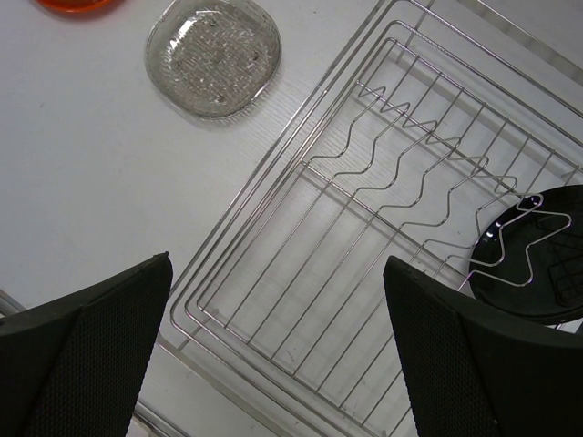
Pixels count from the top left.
Looking down the gripper's axis, the fingertips are behind the black plate located at <549, 300> by 5.8 centimetres.
I need to move sideways to line up with the black plate located at <549, 300>, and the move is 22.4 centimetres right.
The forward offset of the dish rack located at <412, 145> from the gripper's fingertips along the gripper's axis is 24.7 centimetres.
To center on the dish rack located at <412, 145>, the arm must translate right.
